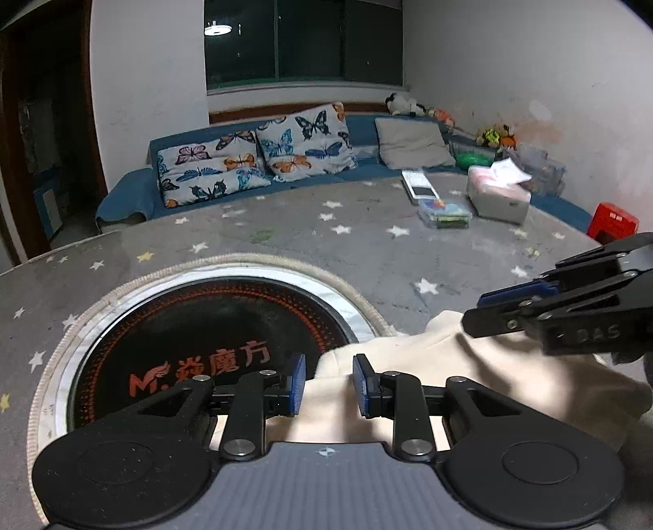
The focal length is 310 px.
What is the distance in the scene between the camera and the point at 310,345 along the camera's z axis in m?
0.22

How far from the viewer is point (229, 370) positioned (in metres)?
0.20

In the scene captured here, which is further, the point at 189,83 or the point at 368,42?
the point at 368,42

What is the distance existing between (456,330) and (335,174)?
1.79 metres

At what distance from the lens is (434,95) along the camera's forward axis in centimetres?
241.7

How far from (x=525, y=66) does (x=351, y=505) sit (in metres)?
2.62

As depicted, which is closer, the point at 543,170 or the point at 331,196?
the point at 331,196

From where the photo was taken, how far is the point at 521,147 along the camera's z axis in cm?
160.8

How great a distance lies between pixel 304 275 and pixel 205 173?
152.4 cm

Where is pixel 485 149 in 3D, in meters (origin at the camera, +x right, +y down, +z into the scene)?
(1.220, -1.056, 1.932)

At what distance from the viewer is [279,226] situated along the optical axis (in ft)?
1.26

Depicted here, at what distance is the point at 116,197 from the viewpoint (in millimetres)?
1041

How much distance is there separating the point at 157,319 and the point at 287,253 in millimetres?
154

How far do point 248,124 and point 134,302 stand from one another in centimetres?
181.1

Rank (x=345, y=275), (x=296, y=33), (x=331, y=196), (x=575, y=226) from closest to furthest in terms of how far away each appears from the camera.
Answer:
(x=345, y=275)
(x=331, y=196)
(x=575, y=226)
(x=296, y=33)

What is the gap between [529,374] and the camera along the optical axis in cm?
14.8

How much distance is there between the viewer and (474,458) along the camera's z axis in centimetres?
5.1

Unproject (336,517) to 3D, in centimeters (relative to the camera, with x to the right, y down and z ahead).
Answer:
(0.1, 3.9, 3.9)

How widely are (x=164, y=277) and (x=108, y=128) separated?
75.64 inches

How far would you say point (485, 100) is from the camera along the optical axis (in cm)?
192.4

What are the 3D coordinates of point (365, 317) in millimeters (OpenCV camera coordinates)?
(31, 26, 243)

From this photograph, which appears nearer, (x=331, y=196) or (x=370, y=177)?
(x=331, y=196)

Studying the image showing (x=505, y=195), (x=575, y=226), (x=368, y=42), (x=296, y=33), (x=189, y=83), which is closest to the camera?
(x=505, y=195)
